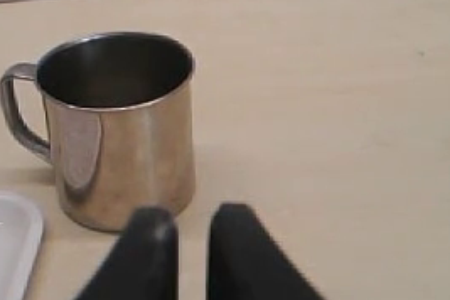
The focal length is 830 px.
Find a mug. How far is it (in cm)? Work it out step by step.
Pixel: (115, 90)
Opposite edges: (95, 34), (98, 228)
Size in the image = √((98 - 95)² + (228 - 34)²) = 194 px
True size ≈ 10.5 cm
Distance from the camera = focal length × true size / size in the image = 830 × 10.5 / 194 = 44.9 cm
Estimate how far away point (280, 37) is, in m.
0.62
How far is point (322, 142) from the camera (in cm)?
49.7
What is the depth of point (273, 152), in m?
0.49
